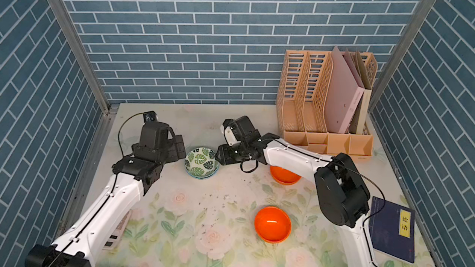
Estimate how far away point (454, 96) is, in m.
0.812
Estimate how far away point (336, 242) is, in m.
0.863
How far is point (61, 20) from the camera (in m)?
0.930
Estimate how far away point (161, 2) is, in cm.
91.2
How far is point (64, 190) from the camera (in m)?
0.964
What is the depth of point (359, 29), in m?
0.995
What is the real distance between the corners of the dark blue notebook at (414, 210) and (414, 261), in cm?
16.8
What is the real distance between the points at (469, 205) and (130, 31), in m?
1.182
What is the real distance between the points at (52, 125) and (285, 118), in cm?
86.1
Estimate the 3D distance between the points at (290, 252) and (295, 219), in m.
0.105
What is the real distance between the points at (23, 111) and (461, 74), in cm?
123.2
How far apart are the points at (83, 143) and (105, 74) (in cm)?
29.3
